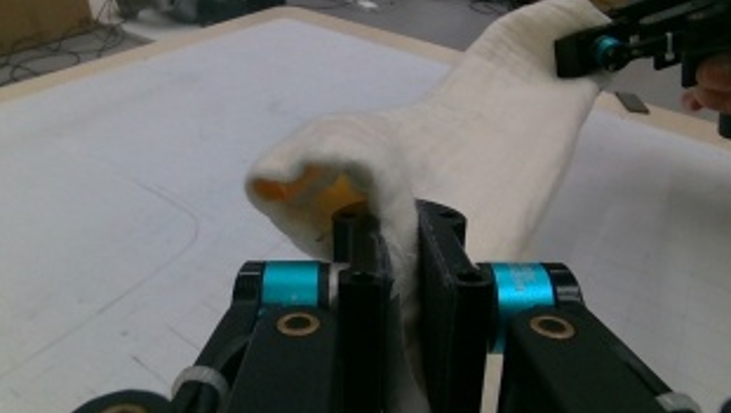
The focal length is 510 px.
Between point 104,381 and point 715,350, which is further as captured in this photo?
point 715,350

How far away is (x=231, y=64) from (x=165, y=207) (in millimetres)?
223

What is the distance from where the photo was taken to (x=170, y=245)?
0.869 feet

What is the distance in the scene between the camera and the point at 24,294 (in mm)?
228

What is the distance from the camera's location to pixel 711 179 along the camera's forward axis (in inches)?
15.00

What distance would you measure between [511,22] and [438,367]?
0.262m

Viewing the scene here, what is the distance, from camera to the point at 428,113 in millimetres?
232

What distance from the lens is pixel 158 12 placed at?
2449 millimetres

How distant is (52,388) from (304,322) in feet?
0.567

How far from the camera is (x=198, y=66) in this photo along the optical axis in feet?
1.504

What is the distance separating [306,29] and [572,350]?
558 mm

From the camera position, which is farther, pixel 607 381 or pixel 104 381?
pixel 104 381

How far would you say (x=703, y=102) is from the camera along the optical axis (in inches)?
12.63

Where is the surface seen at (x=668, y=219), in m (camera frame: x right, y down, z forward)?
(0.192, 0.008, 0.331)

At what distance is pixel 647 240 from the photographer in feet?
1.017

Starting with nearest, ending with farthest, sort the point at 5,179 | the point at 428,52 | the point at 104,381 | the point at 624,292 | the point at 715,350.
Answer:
the point at 104,381 → the point at 715,350 → the point at 624,292 → the point at 5,179 → the point at 428,52

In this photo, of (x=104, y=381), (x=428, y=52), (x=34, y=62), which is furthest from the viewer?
(x=34, y=62)

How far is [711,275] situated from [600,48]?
140 millimetres

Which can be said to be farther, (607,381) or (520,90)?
(520,90)

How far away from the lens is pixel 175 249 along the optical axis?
262 millimetres

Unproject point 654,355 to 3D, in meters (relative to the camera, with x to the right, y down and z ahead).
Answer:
(0.133, 0.069, 0.237)

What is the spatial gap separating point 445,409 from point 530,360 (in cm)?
2.4

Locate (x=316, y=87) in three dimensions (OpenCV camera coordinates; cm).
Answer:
(-4.3, -10.3, 44.4)
